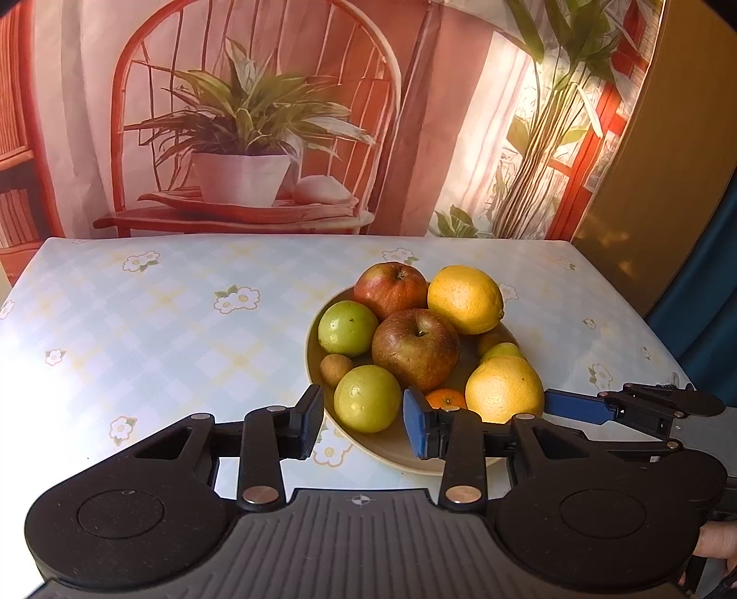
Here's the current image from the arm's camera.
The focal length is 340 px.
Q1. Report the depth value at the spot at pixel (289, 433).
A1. ~9.9 cm

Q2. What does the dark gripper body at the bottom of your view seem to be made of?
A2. Black plastic

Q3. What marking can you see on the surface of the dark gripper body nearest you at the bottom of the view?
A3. It has a row of parallel ridges running along its middle section.

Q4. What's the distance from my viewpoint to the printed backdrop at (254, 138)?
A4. ~40.9 cm

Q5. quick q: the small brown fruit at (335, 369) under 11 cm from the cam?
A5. no

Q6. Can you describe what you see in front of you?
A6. A bowl of assorted fruit sits on a table with a pale flowered covering, in front of a backdrop showing a red chair and potted plants, with dark gripper parts in the foreground and another gripper-like device at the right.

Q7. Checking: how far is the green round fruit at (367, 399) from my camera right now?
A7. ~21.6 cm

